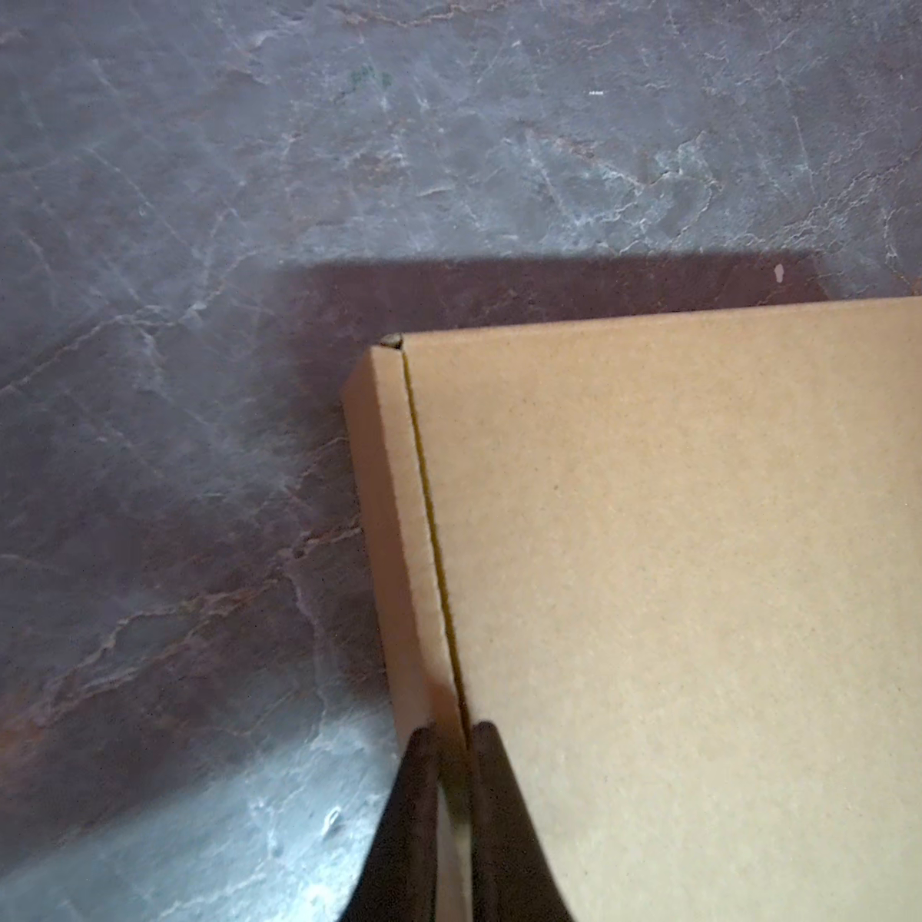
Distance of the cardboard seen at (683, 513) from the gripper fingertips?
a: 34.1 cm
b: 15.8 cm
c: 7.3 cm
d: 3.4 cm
c: 7.3 cm
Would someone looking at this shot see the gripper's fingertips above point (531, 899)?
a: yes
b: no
a: yes
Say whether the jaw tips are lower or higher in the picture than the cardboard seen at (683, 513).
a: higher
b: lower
b: lower
